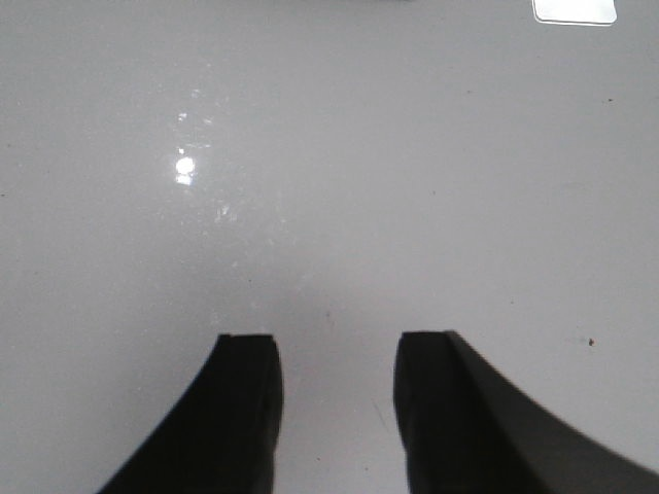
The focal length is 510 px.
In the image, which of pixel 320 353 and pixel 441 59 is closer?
pixel 320 353

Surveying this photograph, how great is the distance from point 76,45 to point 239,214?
0.180 meters

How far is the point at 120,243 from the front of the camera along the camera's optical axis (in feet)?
1.013

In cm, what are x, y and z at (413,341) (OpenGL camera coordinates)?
(1.9, -2.2, -10.8)

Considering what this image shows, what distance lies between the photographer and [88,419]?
0.888 ft

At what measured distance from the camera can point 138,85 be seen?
35.4 cm

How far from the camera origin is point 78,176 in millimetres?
325

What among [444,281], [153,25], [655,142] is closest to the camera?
[444,281]

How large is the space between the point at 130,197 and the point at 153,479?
27.6 cm

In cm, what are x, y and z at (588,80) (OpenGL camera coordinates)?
(18.6, 11.0, -36.4)

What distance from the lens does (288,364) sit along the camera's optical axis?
0.283 meters

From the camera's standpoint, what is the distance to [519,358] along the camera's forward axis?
288 millimetres

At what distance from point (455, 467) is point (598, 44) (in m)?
0.392

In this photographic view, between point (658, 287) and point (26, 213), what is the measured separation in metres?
0.386

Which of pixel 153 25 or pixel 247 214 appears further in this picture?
pixel 153 25

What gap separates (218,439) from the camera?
0.078m

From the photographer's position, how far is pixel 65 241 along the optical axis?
30.8 cm

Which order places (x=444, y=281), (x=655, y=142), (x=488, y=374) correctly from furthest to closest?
(x=655, y=142) → (x=444, y=281) → (x=488, y=374)

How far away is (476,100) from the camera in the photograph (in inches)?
13.99

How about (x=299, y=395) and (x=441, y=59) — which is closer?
(x=299, y=395)

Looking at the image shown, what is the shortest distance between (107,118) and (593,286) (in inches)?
12.87

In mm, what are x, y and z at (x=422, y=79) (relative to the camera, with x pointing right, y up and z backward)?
(68, 110, -361)

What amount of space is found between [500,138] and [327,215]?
0.130 meters
